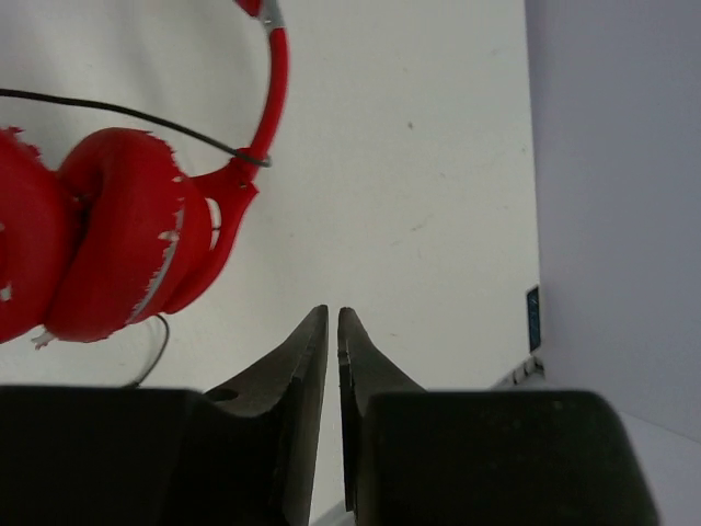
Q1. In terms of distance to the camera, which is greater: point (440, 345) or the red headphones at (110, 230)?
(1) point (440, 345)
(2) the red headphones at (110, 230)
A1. 1

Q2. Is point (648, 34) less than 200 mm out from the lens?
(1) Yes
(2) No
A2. 2

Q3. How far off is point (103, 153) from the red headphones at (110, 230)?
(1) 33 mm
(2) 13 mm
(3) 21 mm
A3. 1

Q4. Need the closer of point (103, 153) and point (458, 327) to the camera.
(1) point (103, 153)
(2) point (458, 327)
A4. 1

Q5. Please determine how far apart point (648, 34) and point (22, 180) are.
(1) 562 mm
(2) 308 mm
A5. 1

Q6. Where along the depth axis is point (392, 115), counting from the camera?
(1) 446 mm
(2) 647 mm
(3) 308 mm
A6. 1

